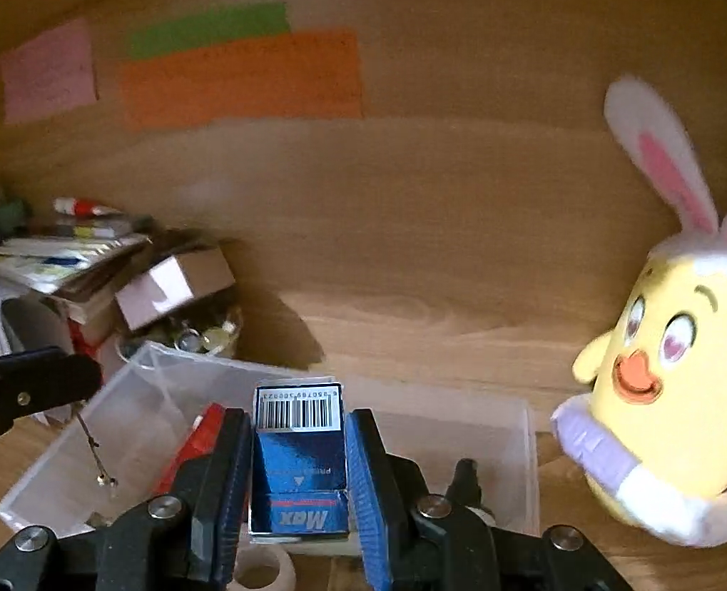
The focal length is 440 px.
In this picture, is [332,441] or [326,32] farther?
[326,32]

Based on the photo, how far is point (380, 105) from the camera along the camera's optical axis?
28.7 cm

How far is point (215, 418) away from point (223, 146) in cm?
20.8

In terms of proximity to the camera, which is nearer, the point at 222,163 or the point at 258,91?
the point at 258,91

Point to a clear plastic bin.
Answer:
[523,420]

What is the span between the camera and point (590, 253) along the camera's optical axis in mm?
299

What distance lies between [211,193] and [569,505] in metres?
0.36

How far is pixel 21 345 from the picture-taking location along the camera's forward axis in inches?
10.23

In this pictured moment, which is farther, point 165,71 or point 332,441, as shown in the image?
point 165,71

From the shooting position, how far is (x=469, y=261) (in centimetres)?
32.6

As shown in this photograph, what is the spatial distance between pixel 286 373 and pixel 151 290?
134 mm

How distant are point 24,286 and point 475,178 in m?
0.34

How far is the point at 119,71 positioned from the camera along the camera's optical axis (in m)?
0.30

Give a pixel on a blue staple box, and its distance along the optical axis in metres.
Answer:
[298,463], 0.109 metres

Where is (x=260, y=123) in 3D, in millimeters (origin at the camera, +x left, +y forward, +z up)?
(74, 309, 131)

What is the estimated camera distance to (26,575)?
0.147 ft

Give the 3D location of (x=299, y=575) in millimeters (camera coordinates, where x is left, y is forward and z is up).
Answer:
(31, 215, -161)

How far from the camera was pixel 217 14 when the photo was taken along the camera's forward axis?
0.27 m

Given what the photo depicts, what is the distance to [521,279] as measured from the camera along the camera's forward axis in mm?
323
